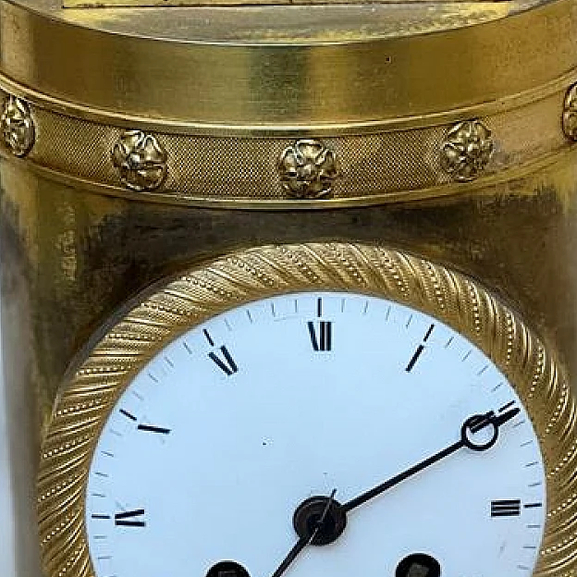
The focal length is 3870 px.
The distance of the white enamel dial at (x=315, y=503) from the gilded bezel at (x=194, y=313) is about 4.2 cm.
The segment joining the rosette frieze band at (x=294, y=151) and point (x=576, y=491) has a length of 8.8 cm.
The gilded bezel appears at a camera distance of 68.7 cm.
From the lens, the rosette frieze band is about 67.6 cm away.
Seen from the camera, the white enamel dial at (x=315, y=503) lies at a depth of 70.0 cm.
The direct distance between point (x=425, y=171) and point (x=18, y=76) works out to 7.7 cm.
Point (x=576, y=491) sits 71.8 cm from the camera.
Relative to the camera, point (x=425, y=171) sits at a depth of 68.5 cm.
